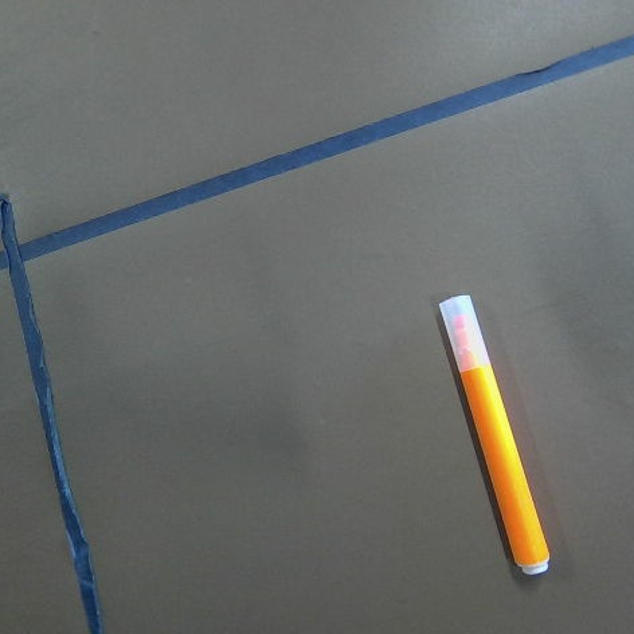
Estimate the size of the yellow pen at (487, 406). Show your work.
Actual size ≈ 13.4 cm
Opposite edges: (455, 298), (536, 572)
Size in the image = √((536 − 455)² + (572 − 298)²) = 286 px
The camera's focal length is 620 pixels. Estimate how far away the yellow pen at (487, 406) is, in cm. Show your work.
Depth = focal length × actual size ÷ size in the image = 620 × 13.4 ÷ 286 = 29.0 cm
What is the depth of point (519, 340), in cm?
31.0
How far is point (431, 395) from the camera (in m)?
0.312
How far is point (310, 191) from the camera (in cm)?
33.2
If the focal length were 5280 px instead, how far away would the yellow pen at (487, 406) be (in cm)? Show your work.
Depth = focal length × actual size ÷ size in the image = 5280 × 13.4 ÷ 286 = 247.4 cm
